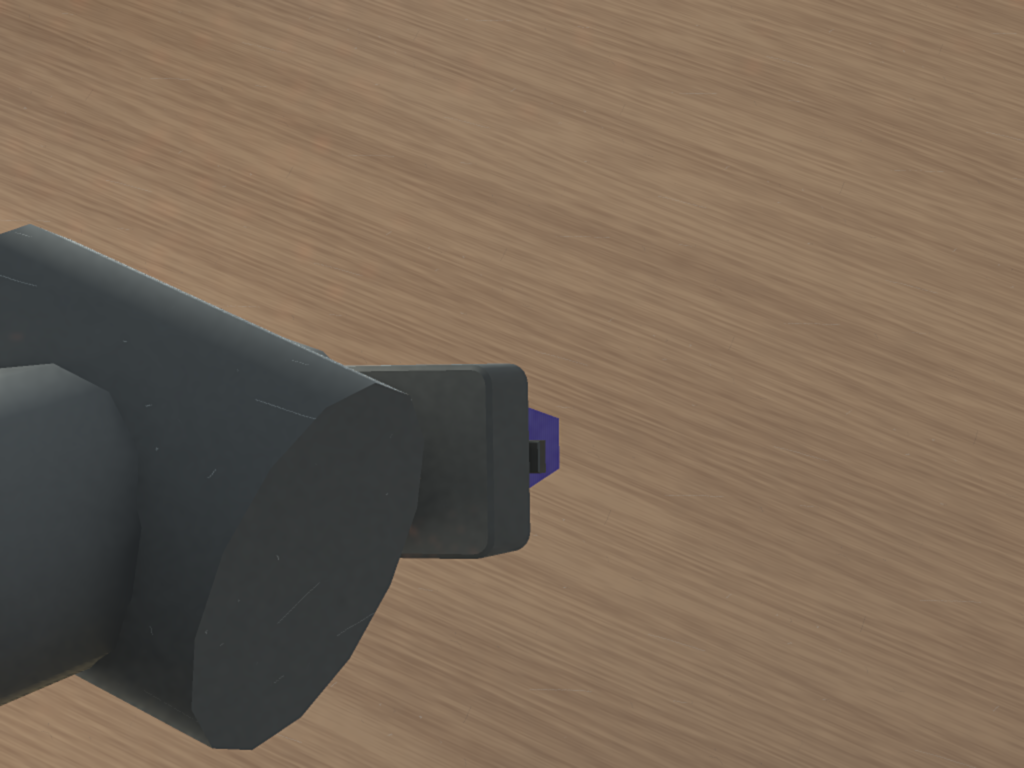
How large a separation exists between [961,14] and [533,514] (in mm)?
789

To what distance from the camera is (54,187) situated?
2531 mm

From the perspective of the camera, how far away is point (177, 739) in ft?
6.859

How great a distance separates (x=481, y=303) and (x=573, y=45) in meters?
0.374

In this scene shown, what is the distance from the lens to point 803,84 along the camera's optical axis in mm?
2625

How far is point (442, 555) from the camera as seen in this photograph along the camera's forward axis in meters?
0.790

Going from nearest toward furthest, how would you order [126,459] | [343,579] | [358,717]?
1. [126,459]
2. [343,579]
3. [358,717]

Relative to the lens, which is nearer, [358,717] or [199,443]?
[199,443]

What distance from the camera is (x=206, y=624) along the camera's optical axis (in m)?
0.630

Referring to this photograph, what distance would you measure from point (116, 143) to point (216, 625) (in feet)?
6.509

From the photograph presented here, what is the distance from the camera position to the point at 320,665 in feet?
2.288

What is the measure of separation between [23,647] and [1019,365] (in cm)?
184.2

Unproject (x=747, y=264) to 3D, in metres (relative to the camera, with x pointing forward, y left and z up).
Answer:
(2.451, -0.215, 0.109)

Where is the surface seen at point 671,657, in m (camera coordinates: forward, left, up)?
(2.142, -0.127, -0.218)

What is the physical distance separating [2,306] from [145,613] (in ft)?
0.293

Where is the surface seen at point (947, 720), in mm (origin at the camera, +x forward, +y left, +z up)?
(2097, -340, -263)

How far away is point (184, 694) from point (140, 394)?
72 millimetres

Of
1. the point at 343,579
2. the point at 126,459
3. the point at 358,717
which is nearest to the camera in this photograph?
the point at 126,459

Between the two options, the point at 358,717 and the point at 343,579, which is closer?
the point at 343,579

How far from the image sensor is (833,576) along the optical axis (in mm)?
2198

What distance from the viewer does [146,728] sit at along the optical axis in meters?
2.098

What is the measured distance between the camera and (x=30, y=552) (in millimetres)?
602
